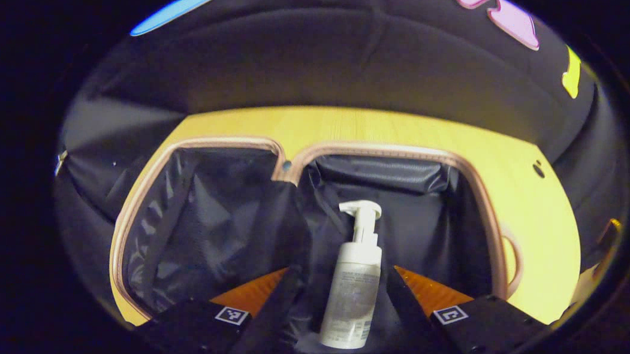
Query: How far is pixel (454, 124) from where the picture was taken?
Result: 0.344 m
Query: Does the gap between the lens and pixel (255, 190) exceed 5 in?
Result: yes
